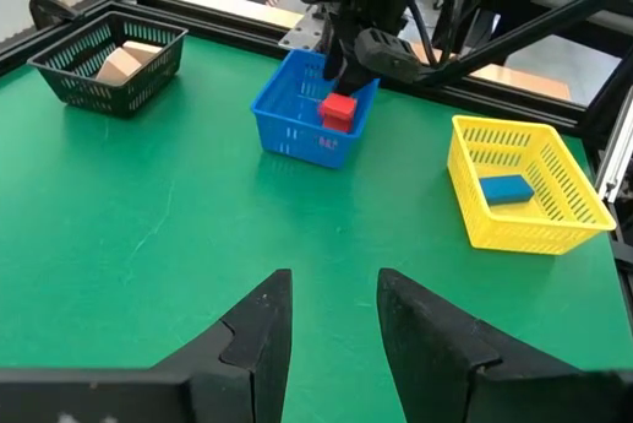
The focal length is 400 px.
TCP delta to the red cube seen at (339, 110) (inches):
1.2 to the right, then 1.0 up, then 12.6 forward
